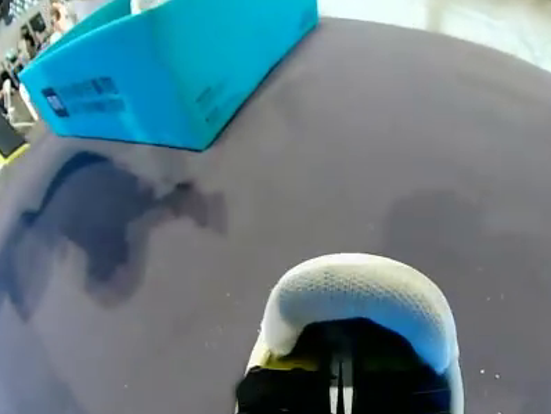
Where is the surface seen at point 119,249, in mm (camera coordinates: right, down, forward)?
(-136, 32, 224)

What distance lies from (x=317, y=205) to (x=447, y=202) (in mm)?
95

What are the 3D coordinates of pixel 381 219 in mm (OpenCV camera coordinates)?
(71, 8, 188)

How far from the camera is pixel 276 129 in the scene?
0.256 m

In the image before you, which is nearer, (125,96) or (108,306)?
(108,306)

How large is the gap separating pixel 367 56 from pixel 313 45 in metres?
0.076

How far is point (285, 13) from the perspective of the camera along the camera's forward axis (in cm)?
29.7

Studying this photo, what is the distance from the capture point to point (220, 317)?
0.575 feet

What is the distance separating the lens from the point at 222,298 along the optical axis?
182 millimetres

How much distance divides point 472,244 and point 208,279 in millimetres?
183

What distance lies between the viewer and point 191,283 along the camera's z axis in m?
0.193

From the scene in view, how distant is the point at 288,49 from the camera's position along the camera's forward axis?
1.103 feet

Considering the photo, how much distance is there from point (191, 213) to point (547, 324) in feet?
0.900

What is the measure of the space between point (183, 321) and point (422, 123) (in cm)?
25.1

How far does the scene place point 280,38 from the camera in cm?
30.9

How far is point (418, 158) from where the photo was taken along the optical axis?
210 millimetres

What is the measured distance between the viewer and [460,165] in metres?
0.199

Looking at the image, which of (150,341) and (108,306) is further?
(108,306)

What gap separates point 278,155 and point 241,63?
4.27 inches

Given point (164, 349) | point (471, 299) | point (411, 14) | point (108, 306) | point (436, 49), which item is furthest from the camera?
point (411, 14)

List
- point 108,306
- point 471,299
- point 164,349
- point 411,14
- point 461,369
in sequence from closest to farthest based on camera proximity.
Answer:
point 461,369, point 471,299, point 164,349, point 108,306, point 411,14

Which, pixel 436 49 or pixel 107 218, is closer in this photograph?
pixel 107 218

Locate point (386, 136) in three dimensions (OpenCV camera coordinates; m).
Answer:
(0.091, -0.061, 0.228)
